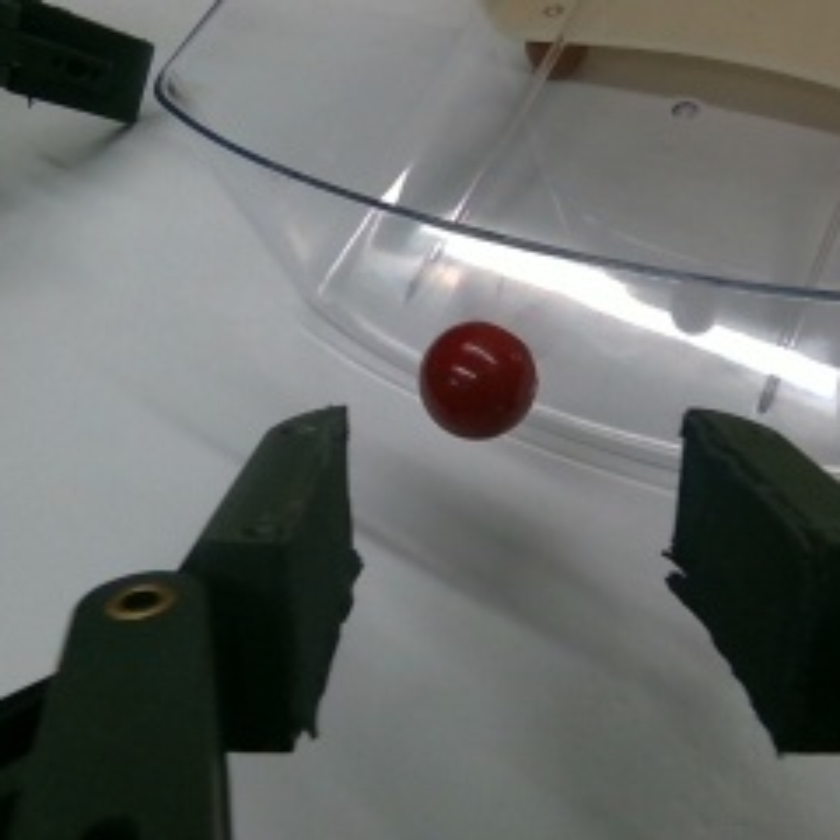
the knob at <477, 379> est. width: 0.017 metres
depth to the knob at <477, 379>: 0.110 metres
